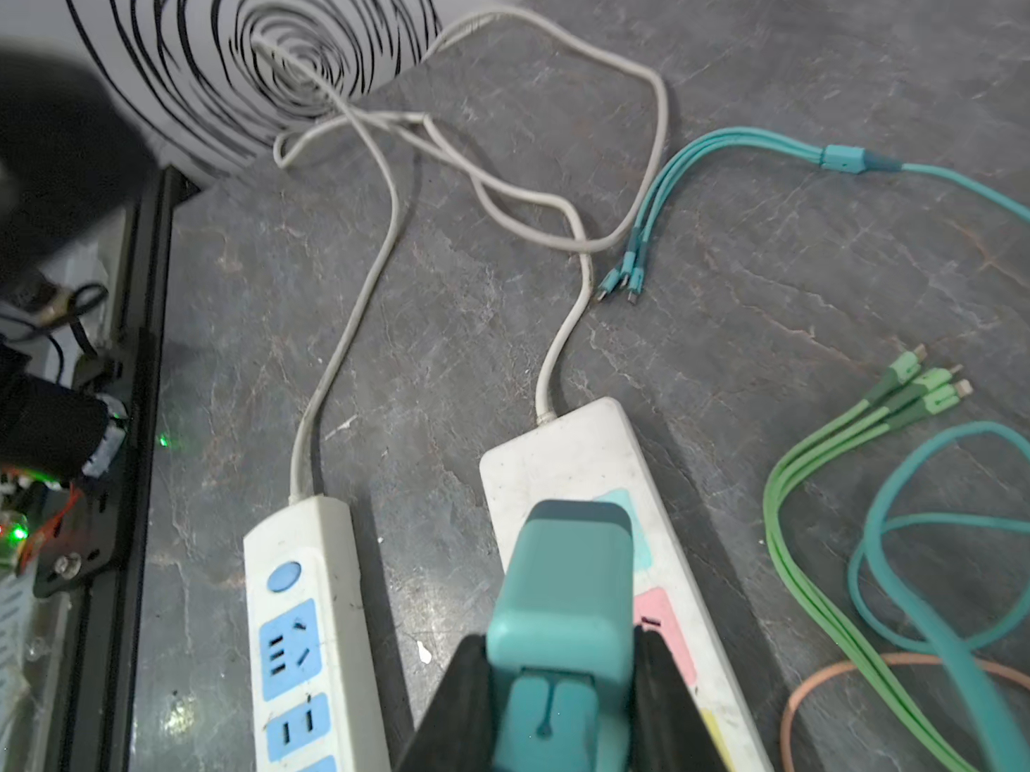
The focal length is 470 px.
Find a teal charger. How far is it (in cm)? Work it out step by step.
Position in the image: (559, 637)
Opposite edges: (487, 655), (633, 655)
Size in the image = 633 - 487 = 146 px
True size: about 2.4 cm
Depth = focal length * true size / size in the image = 470 * 2.4 / 146 = 7.7 cm
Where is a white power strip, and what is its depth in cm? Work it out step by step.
Position in the image: (315, 692)
Opposite edges: (251, 659), (370, 651)
Size in the image = sqrt((370 - 251)^2 + (659 - 651)^2) = 119 px
True size: about 5.8 cm
Depth = focal length * true size / size in the image = 470 * 5.8 / 119 = 22.9 cm
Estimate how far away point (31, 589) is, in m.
0.327
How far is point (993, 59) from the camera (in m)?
0.282
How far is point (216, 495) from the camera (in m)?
0.324
